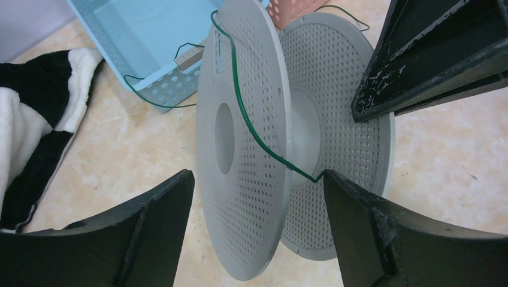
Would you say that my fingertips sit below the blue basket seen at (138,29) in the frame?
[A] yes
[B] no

A

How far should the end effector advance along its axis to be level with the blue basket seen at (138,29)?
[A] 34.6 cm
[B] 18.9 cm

A

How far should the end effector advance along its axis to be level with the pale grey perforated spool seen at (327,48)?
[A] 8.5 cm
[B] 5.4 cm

A

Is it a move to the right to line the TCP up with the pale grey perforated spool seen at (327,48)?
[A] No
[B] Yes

B

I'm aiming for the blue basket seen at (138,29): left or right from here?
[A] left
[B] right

A

